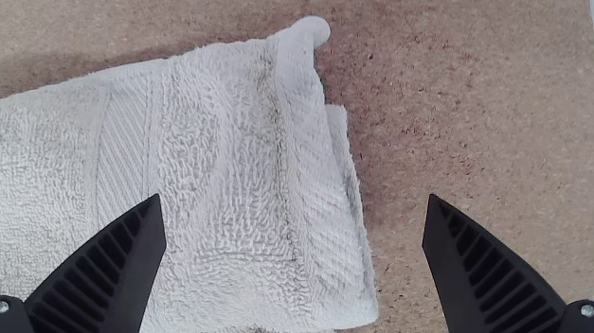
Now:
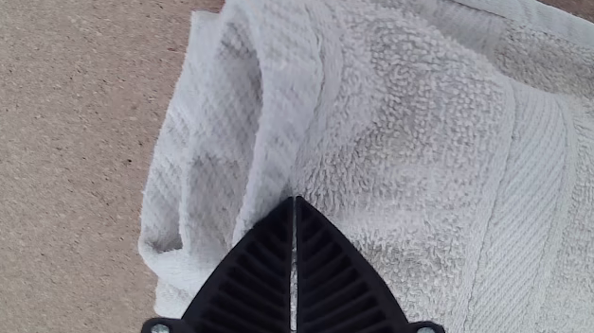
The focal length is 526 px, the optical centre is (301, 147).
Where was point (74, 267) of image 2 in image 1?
out of view
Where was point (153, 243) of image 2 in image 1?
out of view
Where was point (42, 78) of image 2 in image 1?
out of view
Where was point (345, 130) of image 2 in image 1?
out of view
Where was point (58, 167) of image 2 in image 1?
out of view
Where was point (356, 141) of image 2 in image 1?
out of view
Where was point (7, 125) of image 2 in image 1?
out of view
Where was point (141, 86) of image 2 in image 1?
out of view
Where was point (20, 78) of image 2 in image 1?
out of view
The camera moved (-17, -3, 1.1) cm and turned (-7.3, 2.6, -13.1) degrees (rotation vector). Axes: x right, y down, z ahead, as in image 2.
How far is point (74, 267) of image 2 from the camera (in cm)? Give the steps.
Match in image 1: out of view, so can't triangulate
Depth by eye: about 16.0 cm
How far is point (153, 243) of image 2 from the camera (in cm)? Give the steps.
Match in image 1: out of view, so can't triangulate
Depth by eye: about 15.3 cm
